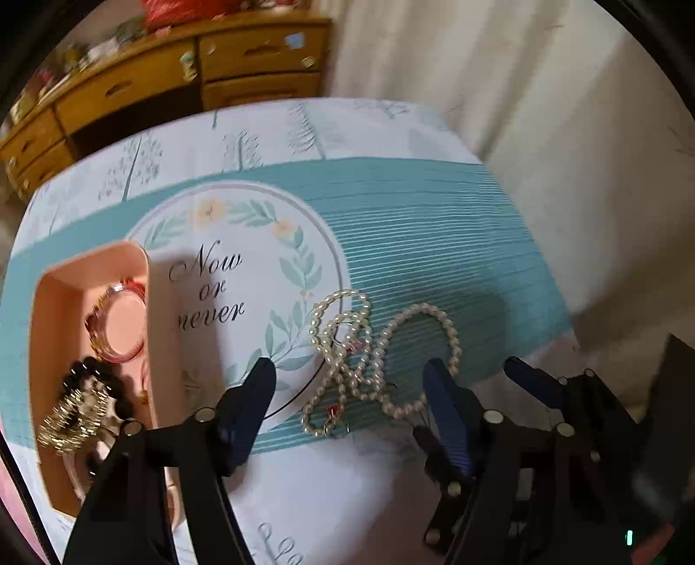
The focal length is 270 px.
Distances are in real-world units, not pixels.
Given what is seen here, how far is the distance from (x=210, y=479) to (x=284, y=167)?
9.51 inches

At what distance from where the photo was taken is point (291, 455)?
0.457ft

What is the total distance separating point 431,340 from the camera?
0.604 ft

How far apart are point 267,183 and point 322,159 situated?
0.203ft

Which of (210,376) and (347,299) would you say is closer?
(210,376)

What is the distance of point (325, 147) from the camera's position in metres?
0.245

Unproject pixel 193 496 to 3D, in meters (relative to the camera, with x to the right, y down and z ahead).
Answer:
(-0.036, 0.048, 0.042)

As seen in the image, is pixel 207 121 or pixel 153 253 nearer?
pixel 153 253

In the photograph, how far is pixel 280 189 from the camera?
21.3 centimetres

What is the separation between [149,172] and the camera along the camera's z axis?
199 millimetres

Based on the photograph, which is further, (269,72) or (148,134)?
(269,72)

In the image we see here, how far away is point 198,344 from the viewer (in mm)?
154

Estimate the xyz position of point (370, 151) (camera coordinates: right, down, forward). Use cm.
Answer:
(2.6, -15.2, 25.4)

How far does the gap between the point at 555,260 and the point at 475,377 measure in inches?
7.10

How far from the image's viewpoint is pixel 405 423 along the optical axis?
158 millimetres

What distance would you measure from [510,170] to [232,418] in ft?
1.236

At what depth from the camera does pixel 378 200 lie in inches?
8.93

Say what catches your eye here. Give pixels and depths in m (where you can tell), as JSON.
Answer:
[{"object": "red bangle", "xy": [115, 321]}, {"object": "pearl strands", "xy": [373, 360]}, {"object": "pink box", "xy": [160, 347], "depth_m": 0.120}, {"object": "tablecloth", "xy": [434, 243], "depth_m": 0.219}]
